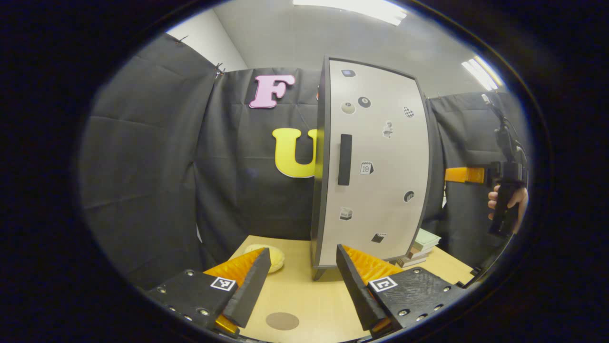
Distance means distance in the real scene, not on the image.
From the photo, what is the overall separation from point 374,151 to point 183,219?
1.028 meters

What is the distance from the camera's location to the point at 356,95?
397 mm

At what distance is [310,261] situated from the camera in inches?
24.69

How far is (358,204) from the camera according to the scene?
0.417m

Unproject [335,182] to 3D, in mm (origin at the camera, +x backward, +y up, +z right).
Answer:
(-416, -26, 91)

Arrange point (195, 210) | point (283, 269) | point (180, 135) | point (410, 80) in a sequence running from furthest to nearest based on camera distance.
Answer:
1. point (195, 210)
2. point (180, 135)
3. point (283, 269)
4. point (410, 80)

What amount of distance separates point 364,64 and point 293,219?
960 mm

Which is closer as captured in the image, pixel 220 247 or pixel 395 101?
pixel 395 101

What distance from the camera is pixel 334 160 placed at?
16.28 inches

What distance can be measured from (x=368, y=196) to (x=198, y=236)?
41.68 inches

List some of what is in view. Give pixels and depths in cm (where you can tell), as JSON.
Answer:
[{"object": "round brown coaster", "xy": [282, 320]}, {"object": "wooden table", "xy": [309, 295]}, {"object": "black vertical handle", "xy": [344, 159], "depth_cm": 39.8}]

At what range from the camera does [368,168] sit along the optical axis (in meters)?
0.409

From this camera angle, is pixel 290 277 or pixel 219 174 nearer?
pixel 290 277

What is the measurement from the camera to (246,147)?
0.868 meters

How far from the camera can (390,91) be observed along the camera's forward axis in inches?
15.36

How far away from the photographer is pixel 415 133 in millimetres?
397

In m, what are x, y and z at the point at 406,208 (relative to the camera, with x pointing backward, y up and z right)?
(-0.411, -0.132, 0.344)

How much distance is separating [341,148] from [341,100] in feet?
0.580
